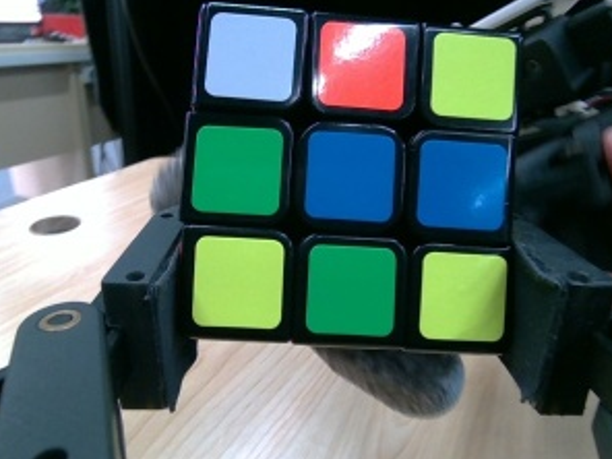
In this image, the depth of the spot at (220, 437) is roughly 0.240 metres.
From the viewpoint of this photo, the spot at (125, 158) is 1.577 metres away.
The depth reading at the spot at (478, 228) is 0.088 metres.
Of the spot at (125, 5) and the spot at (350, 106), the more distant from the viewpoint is the spot at (125, 5).
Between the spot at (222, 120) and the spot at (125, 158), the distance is 1.640 metres.
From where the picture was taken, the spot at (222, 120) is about 0.084 metres away.
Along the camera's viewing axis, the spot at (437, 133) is 0.086 metres out.
